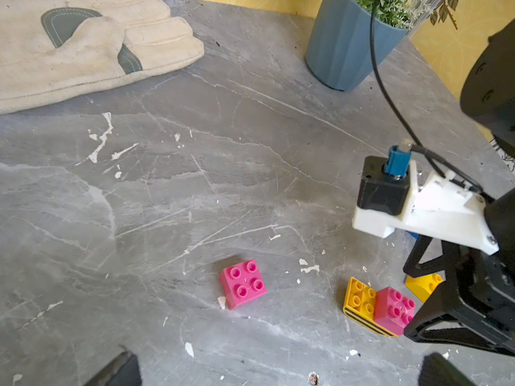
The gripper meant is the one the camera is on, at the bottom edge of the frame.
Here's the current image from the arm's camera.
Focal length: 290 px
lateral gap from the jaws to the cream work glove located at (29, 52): left by 9 in
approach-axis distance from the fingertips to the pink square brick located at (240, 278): 5 in
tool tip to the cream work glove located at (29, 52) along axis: 10 in
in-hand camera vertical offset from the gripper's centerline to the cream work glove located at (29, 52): up by 3 in
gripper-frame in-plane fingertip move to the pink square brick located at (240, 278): left by 1 in / down by 3 in
